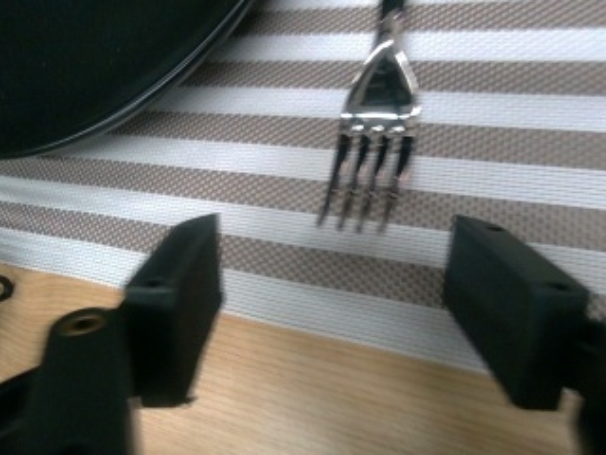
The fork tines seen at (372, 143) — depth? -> Approx. 5.3 inches
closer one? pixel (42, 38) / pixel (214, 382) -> Pixel (214, 382)
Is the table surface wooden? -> Yes, it looks like wood
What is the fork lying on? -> A striped placemat
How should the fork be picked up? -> Grip it by the handle, not the tines
